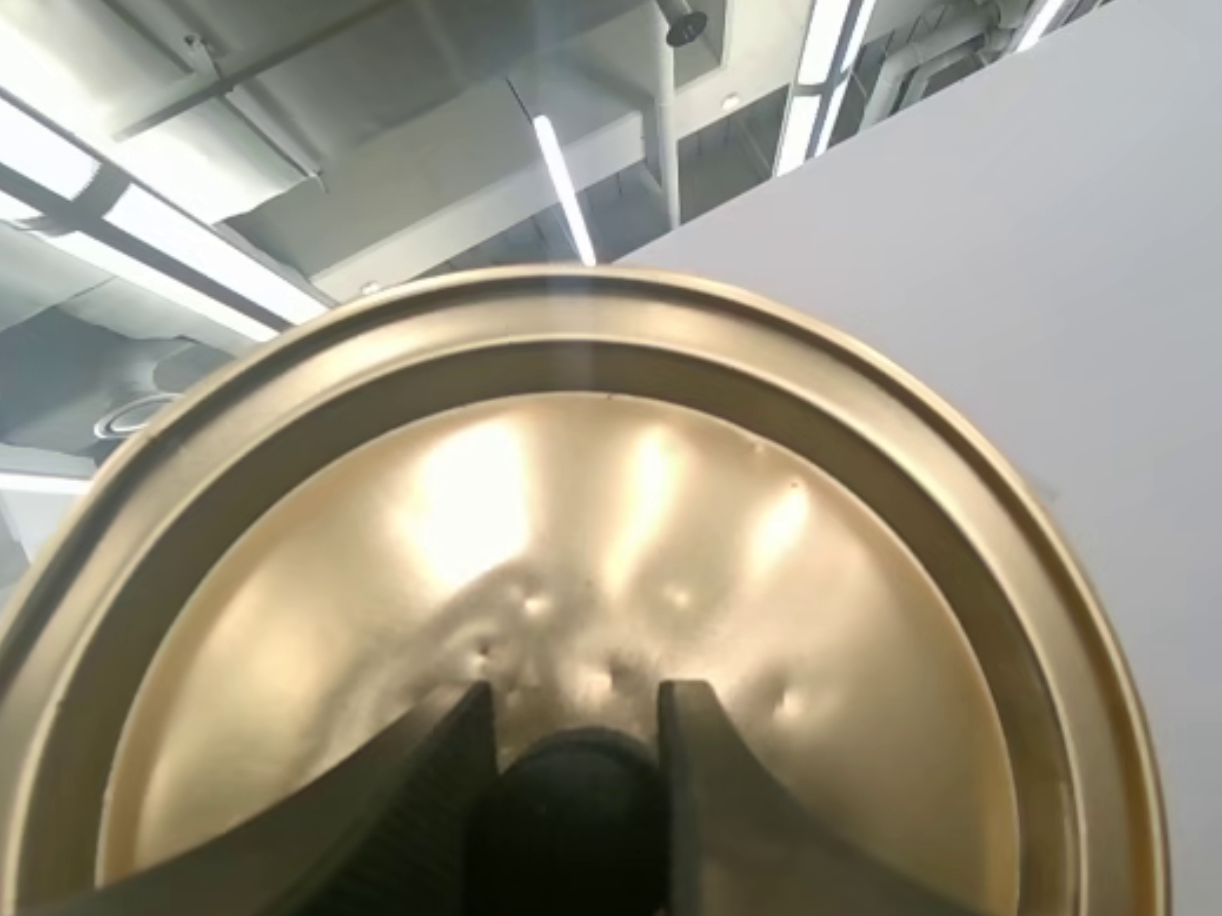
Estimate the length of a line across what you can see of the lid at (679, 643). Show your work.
Physical size ≈ 15.7 cm
Edge pixels: (27, 581), (1129, 686)
Size in the image = √((1129 − 27)² + (686 − 581)²) = 1107 px
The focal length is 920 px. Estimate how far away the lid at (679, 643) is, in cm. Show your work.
Distance from the camera = focal length × physical size ÷ size in the image = 920 × 15.7 ÷ 1107 = 13.0 cm
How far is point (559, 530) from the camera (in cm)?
14.2
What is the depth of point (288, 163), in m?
2.296
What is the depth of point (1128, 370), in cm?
37.1
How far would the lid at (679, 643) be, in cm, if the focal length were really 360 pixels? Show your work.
Distance from the camera = focal length × physical size ÷ size in the image = 360 × 15.7 ÷ 1107 = 5.1 cm
